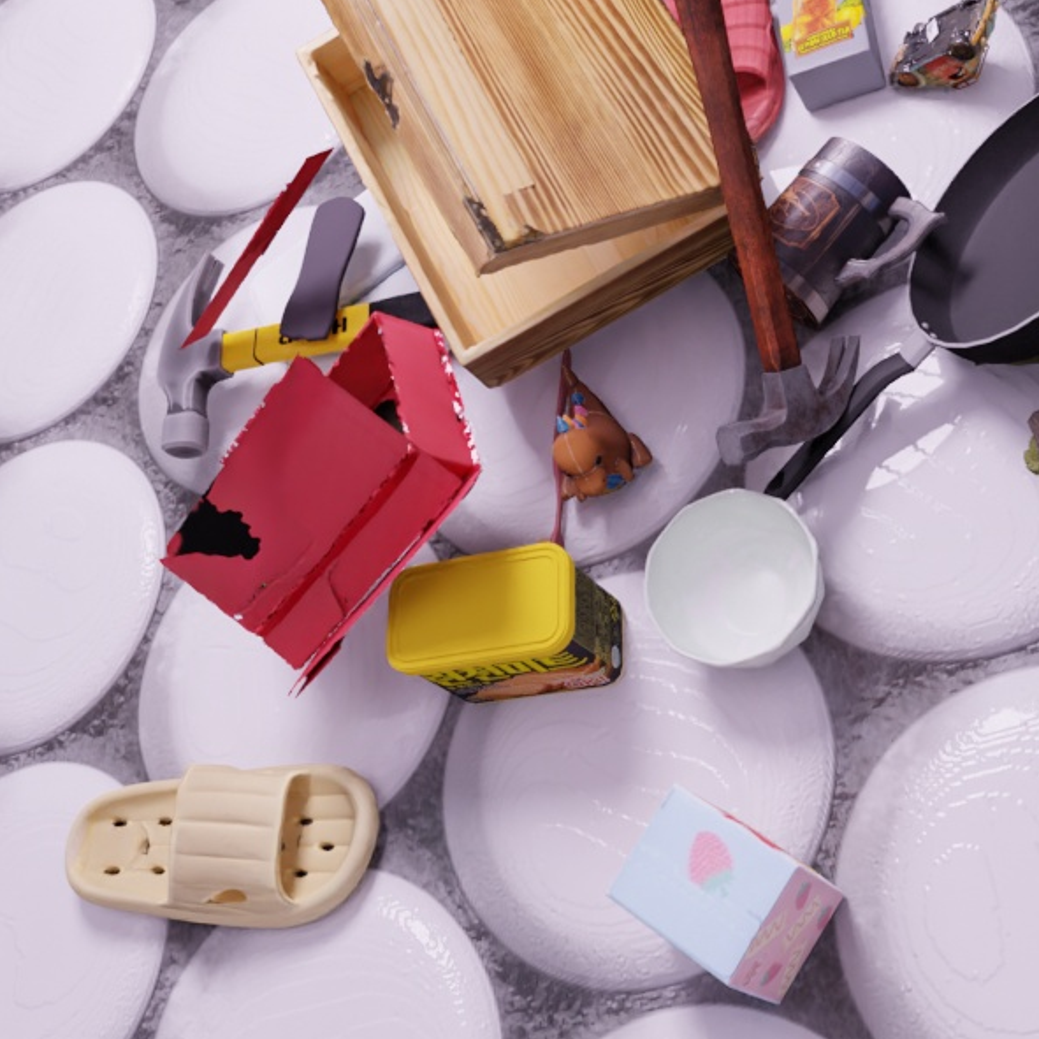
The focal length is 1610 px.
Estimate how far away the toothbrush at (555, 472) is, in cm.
116.2
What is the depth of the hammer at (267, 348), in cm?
126.1
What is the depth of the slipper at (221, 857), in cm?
112.3
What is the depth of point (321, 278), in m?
1.258
